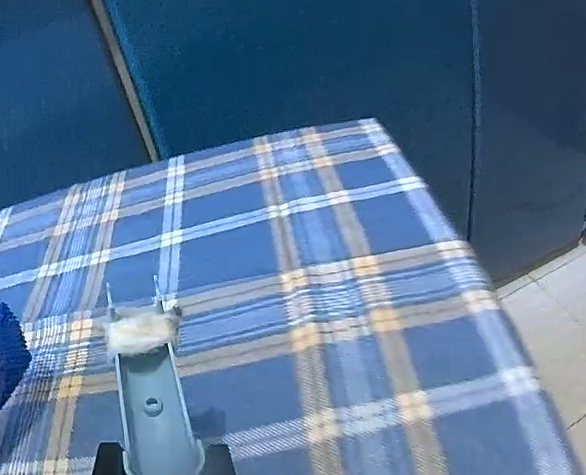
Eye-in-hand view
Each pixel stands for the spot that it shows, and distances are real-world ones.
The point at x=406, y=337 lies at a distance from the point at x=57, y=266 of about 223 mm.
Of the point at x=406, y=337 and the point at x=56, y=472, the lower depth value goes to the point at x=56, y=472.
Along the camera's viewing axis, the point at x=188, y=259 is 291 mm out.
